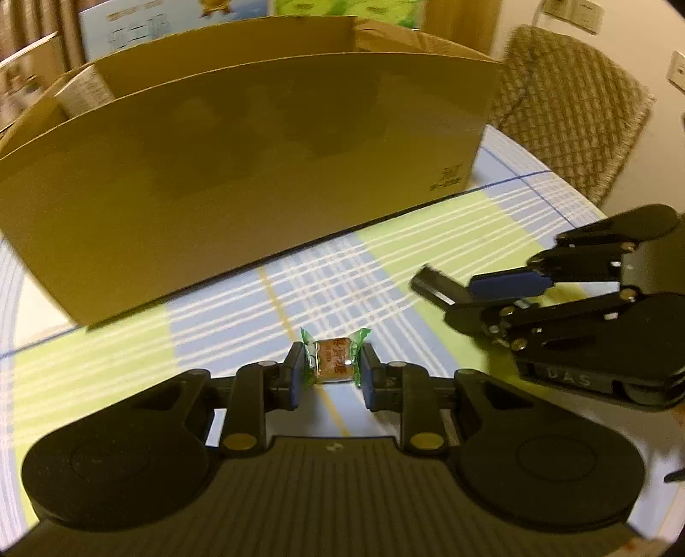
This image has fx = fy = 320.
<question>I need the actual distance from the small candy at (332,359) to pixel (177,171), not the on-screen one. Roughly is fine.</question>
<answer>roughly 11 cm</answer>
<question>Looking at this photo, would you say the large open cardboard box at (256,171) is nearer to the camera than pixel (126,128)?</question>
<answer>no</answer>
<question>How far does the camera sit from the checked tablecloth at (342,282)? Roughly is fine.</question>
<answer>roughly 21 cm</answer>
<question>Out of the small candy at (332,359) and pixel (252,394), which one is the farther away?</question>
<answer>the small candy at (332,359)</answer>
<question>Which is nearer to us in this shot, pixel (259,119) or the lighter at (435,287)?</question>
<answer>pixel (259,119)</answer>
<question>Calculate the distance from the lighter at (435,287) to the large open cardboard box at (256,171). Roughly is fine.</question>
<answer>roughly 12 cm</answer>
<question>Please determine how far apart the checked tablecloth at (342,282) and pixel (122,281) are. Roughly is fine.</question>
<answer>roughly 14 cm</answer>
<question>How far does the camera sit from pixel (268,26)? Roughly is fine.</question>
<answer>roughly 25 cm</answer>
